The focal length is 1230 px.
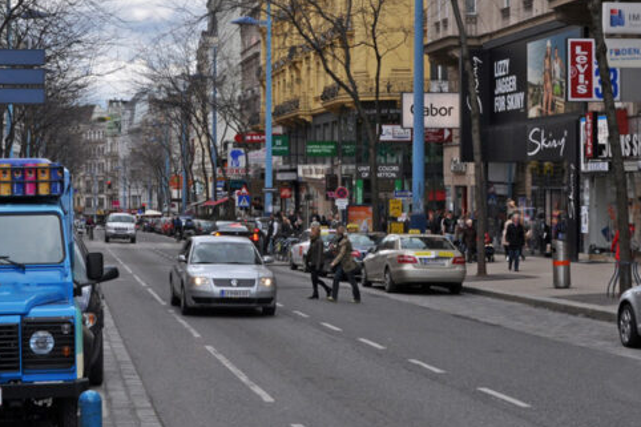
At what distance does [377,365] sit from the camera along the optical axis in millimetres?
15666

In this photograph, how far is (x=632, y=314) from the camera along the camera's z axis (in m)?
18.0

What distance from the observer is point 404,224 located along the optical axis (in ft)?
135

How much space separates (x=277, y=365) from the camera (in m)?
15.6

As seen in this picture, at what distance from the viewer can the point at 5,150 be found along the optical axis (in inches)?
2091

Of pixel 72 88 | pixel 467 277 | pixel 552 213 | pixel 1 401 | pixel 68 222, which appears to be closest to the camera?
pixel 1 401

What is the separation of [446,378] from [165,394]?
136 inches

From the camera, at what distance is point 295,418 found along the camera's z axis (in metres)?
11.4

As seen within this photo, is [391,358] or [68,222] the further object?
[391,358]

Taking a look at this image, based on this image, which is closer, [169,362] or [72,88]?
[169,362]

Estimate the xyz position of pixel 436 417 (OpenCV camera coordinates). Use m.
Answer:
(1.09, 1.90, 11.58)

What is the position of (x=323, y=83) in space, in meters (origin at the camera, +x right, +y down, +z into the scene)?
(0.18, -7.24, 68.04)

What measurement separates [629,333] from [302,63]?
56723mm

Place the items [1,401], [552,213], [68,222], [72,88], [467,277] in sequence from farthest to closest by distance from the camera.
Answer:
[72,88], [552,213], [467,277], [68,222], [1,401]

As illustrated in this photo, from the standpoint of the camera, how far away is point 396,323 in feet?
71.7

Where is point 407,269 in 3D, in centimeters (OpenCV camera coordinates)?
(210, 135, 2976)

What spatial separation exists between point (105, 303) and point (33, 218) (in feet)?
49.2

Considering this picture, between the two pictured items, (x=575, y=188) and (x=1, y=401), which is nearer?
(x=1, y=401)

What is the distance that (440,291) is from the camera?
103 feet

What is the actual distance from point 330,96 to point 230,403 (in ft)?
171

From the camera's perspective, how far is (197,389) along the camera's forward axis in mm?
13370

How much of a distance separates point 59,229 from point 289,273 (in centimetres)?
3021

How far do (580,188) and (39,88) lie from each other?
18000mm
